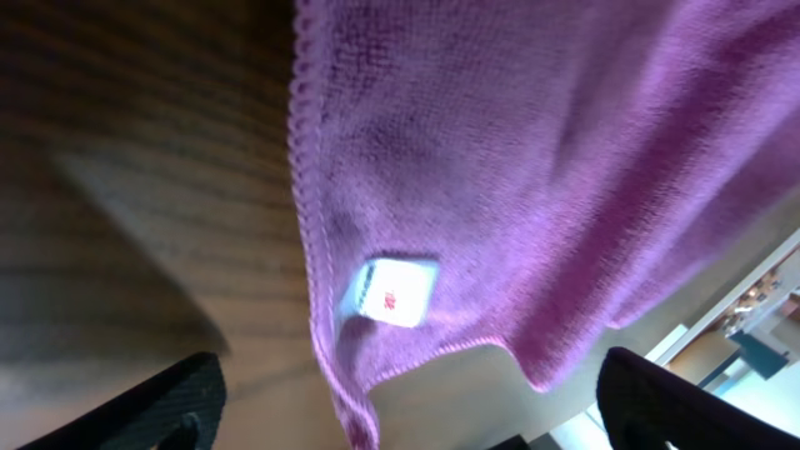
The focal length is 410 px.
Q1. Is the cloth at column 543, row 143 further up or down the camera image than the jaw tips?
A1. up

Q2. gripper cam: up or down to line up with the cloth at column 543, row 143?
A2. up

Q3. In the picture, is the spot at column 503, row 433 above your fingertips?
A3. no

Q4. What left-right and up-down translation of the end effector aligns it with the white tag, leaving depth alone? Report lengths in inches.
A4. left: 0.1 inches; up: 0.3 inches

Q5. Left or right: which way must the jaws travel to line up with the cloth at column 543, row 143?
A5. right

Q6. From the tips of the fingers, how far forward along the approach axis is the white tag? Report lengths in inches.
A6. roughly 0.8 inches

